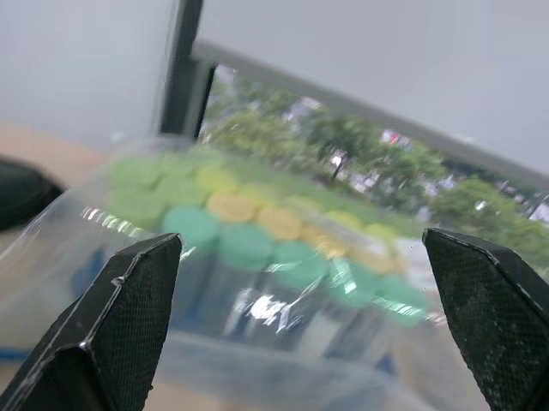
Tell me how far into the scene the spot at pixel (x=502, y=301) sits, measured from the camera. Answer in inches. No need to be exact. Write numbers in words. Three inches.
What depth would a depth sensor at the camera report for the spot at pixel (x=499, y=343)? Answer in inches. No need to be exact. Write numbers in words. Three inches.
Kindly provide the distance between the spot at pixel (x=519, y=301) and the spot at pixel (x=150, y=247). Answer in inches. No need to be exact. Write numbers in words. Three inches.
